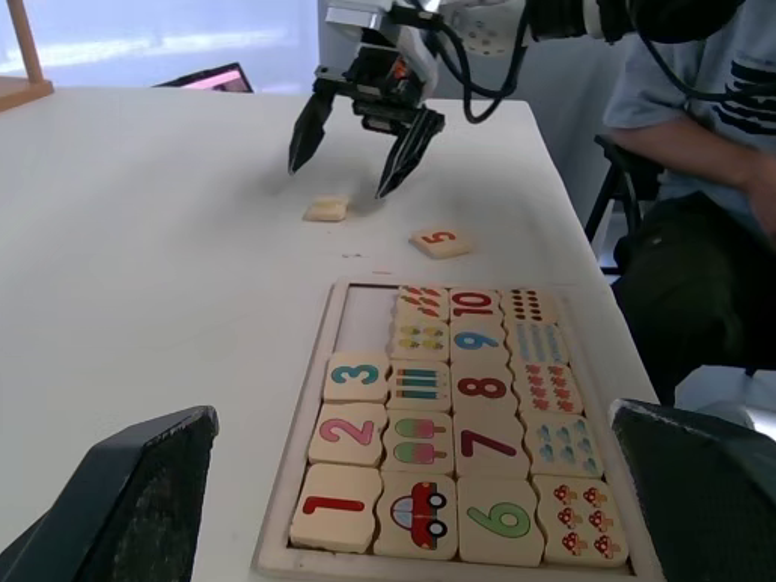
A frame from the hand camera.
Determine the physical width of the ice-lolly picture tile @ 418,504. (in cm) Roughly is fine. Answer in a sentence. A gripper closing on the ice-lolly picture tile @ 418,504 needs an opening of about 3 centimeters.
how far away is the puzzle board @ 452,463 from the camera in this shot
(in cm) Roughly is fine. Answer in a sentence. The camera is separated from the puzzle board @ 452,463 by 23 centimeters.
